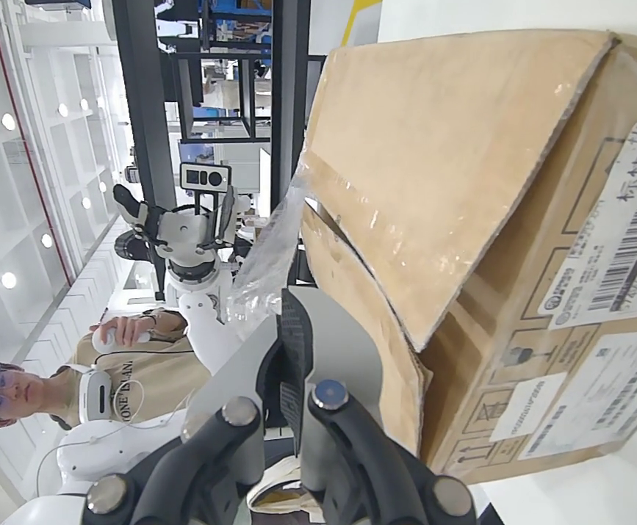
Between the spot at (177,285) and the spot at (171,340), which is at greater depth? spot at (171,340)
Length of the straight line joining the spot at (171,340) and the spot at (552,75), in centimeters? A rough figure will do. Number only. 106
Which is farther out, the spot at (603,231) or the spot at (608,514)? spot at (608,514)
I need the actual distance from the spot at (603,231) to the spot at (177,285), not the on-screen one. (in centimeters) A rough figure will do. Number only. 48
